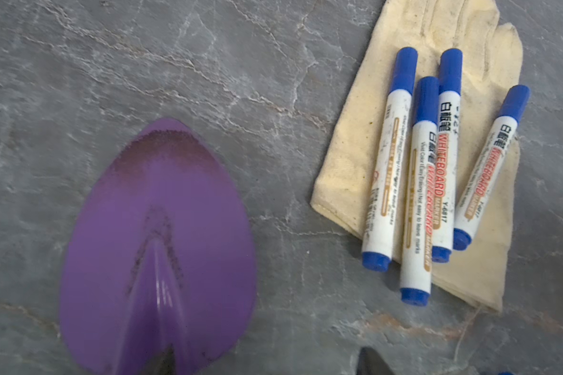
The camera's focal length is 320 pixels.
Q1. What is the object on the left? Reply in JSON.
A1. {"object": "purple trowel"}

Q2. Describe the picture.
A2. A purple trowel lies on a grey marbled surface beside a cream work glove with four blue-capped whiteboard markers on it.

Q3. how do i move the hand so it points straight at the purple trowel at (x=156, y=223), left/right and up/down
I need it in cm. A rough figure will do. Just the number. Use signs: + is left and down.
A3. 4, -2

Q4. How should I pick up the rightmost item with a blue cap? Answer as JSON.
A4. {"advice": "Grip it gently across the middle of its barrel and avoid pulling on the cap."}

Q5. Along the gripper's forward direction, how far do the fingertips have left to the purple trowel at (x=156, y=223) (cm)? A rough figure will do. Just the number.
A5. 4

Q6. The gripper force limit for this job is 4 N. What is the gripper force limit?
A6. The gripper force limit is 4 N.

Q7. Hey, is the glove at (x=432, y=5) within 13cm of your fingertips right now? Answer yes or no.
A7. No.

